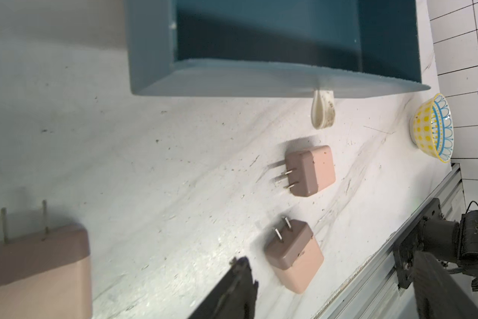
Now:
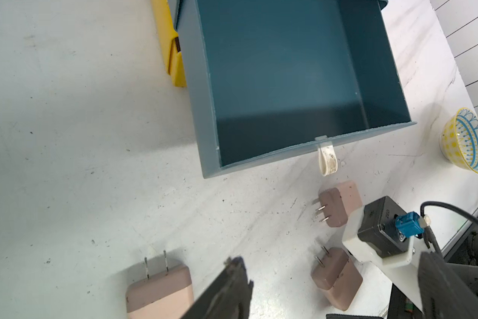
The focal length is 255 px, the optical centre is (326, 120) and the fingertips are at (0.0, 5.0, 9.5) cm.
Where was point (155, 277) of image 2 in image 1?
[20, 242]
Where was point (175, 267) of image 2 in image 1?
[62, 228]
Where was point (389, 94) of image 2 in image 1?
[398, 48]
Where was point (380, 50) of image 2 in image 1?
out of view
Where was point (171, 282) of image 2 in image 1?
[52, 252]
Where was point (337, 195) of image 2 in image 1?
[309, 160]
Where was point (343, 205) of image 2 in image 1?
[315, 173]
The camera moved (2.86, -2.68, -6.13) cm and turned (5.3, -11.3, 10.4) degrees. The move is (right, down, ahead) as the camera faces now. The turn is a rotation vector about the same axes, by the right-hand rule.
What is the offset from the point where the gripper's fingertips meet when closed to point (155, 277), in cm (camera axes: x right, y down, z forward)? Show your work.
Same point in image 1: (20, 242)
Lens distortion: small
Without the rotation = (20, 242) rotated by (-5.3, 11.3, -10.4) degrees = (132, 291)
Parallax in x = 132 - 155 = -23 px
Pixels from centre = 132 - 326 = -194 px
Depth = (focal length * move right - pixels from centre * move ahead) / parallax = (255 * 2.86 - (-194) * (-6.13)) / (-23) = (729.3 - 1189.22) / (-23) = -459.92 / (-23) = 20.0 cm
Right of the camera: about -13.6 cm
Down from the camera: about 11.6 cm
From the fingertips = (right, down, depth) - fingertips = (-13.6, 11.6, 20.0) - (0.0, 5.0, 9.5) = (-13.6, 6.6, 10.5) cm
Between the fingers? no
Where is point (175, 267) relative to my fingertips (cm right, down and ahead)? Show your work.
Same point in image 1: (62, 228)
Lens distortion: small
Without the rotation = (62, 228) rotated by (-5.3, 11.3, -10.4) degrees = (162, 275)
Parallax in x = 162 - 175 = -13 px
Pixels from centre = 162 - 326 = -164 px
Depth = (focal length * move right - pixels from centre * move ahead) / parallax = (255 * 2.86 - (-164) * (-6.13)) / (-13) = (729.3 - 1005.32) / (-13) = -276.02 / (-13) = 21.2 cm
Right of the camera: about -12.8 cm
Down from the camera: about 11.5 cm
From the fingertips = (right, down, depth) - fingertips = (-12.8, 11.5, 21.2) - (0.0, 5.0, 9.5) = (-12.8, 6.5, 11.7) cm
Between the fingers? no
